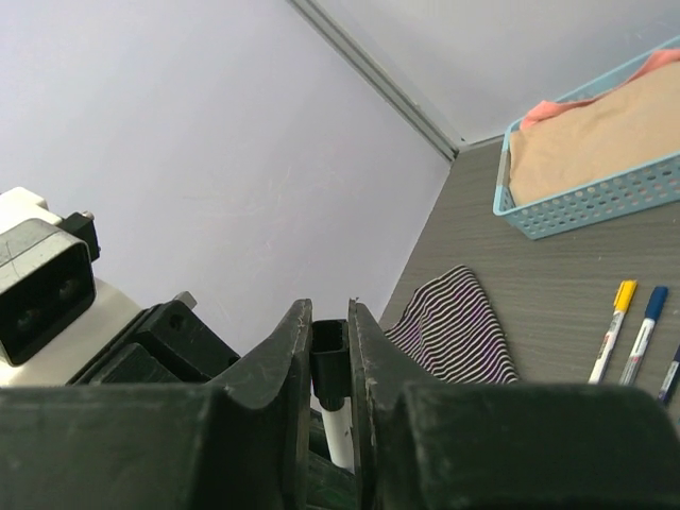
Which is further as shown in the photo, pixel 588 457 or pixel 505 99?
pixel 505 99

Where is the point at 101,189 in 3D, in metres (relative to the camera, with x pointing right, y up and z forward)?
(-0.348, 0.105, 0.618)

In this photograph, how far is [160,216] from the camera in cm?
65.6

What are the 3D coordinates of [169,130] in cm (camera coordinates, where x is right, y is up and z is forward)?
(-26.3, 20.6, 66.1)

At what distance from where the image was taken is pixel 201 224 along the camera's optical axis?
68.5cm

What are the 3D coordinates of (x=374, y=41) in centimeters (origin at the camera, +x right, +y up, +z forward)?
(7.8, 42.5, 80.8)

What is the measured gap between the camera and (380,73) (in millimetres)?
858

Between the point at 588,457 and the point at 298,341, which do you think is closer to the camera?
the point at 588,457

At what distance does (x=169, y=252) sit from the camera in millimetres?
662

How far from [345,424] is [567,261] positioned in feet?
1.678

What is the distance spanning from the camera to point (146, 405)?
3.4 centimetres

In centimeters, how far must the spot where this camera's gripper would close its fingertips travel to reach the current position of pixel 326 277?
64.7

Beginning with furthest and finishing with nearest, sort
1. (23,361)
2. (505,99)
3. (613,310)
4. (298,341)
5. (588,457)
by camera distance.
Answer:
(505,99) → (613,310) → (23,361) → (298,341) → (588,457)

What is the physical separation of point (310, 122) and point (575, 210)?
0.471m

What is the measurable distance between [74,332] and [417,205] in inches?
31.17

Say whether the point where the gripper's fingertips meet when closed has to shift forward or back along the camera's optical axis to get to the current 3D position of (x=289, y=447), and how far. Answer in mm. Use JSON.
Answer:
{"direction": "back", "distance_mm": 80}

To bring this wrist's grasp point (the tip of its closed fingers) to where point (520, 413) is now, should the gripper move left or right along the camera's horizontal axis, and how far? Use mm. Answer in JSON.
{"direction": "right", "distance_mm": 17}

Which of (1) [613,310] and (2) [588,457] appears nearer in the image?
(2) [588,457]

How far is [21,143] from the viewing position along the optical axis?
0.573 metres

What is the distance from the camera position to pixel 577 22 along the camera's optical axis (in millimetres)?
606

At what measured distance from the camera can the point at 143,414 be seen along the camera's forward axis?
33 mm

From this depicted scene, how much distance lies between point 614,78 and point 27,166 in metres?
0.831

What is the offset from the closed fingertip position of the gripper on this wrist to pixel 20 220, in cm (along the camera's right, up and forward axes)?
(-12.4, 3.4, 1.7)

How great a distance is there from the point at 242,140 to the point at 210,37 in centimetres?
17.7

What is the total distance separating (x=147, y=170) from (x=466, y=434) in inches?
27.57

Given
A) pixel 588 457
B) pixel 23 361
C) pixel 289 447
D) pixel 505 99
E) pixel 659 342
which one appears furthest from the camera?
pixel 505 99

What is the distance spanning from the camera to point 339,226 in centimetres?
80.9
